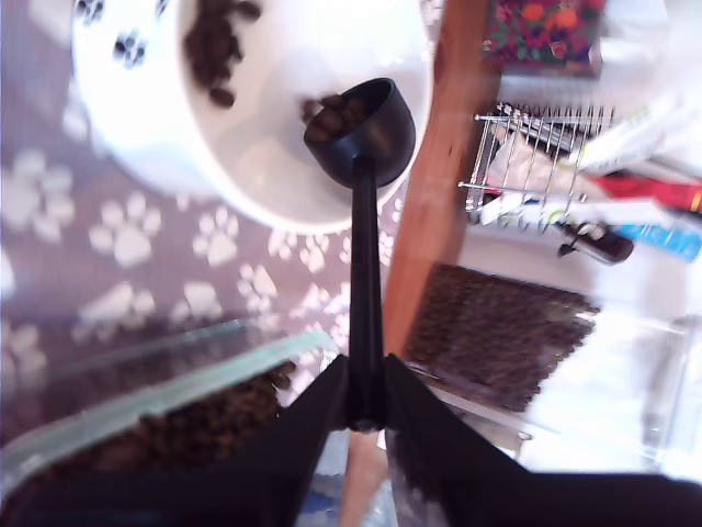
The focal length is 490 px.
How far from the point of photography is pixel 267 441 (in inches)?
3.40

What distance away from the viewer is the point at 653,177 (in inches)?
20.57

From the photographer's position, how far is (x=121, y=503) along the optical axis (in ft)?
0.175

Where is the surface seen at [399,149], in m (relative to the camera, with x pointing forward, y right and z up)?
(0.207, 0.017, 0.049)

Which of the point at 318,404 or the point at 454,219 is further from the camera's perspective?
the point at 454,219

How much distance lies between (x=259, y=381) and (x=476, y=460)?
0.650 ft

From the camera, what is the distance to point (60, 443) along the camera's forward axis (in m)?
0.144

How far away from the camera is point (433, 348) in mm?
563

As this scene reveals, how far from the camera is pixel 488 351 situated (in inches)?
21.18

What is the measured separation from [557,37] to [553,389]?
0.407m

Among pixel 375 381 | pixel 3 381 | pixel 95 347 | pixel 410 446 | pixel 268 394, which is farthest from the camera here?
pixel 268 394

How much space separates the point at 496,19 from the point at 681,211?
28.9 centimetres

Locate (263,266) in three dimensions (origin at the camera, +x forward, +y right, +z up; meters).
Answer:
(0.306, -0.058, 0.000)

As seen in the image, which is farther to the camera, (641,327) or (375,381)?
(641,327)

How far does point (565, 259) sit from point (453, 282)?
151mm

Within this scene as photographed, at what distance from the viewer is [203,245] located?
25.9cm

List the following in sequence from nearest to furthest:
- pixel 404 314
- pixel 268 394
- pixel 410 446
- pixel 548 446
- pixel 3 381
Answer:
pixel 410 446 → pixel 3 381 → pixel 268 394 → pixel 404 314 → pixel 548 446

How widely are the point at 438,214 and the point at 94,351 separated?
0.423m

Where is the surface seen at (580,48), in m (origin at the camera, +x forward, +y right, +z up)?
(0.539, 0.240, 0.234)

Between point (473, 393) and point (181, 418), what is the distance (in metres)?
0.388

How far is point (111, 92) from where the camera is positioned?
18.6cm

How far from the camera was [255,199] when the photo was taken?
18.6 cm

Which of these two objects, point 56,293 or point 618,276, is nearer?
point 56,293
